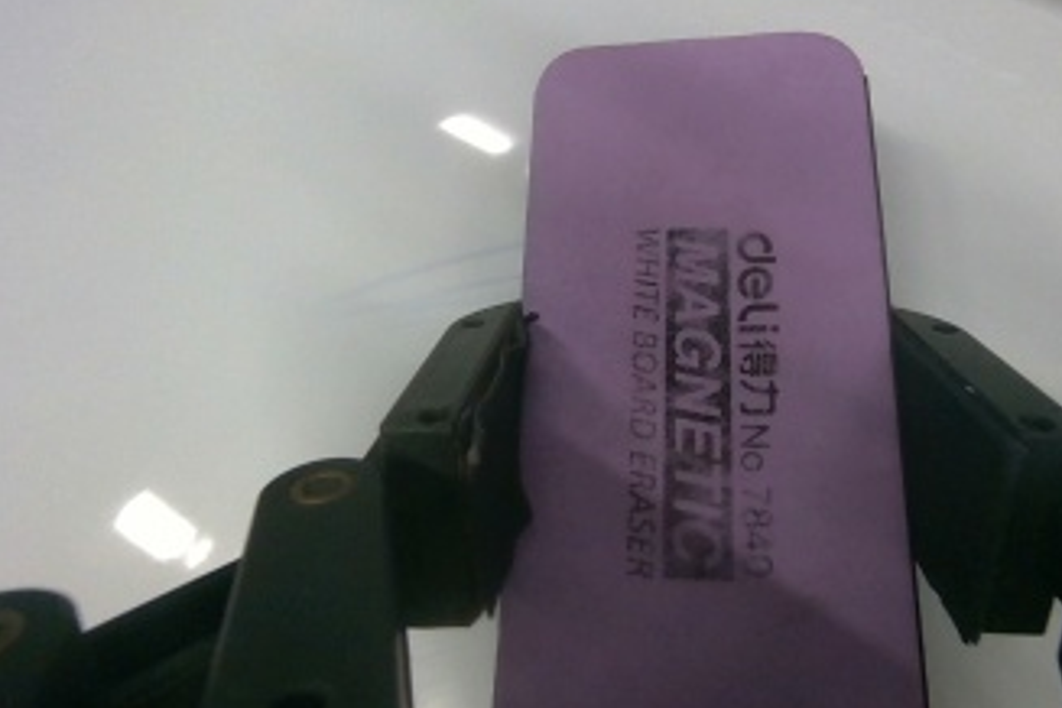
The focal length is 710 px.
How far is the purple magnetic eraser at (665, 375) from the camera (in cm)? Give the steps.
Physical size ≈ 4.3 cm
Edge pixels: (527, 375), (891, 375)
Size in the image = 891 − 527 = 364 px
Depth = focal length × physical size ÷ size in the image = 710 × 4.3 ÷ 364 = 8.4 cm
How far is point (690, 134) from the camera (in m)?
0.09
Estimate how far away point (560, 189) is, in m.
0.09
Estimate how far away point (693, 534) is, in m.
0.08
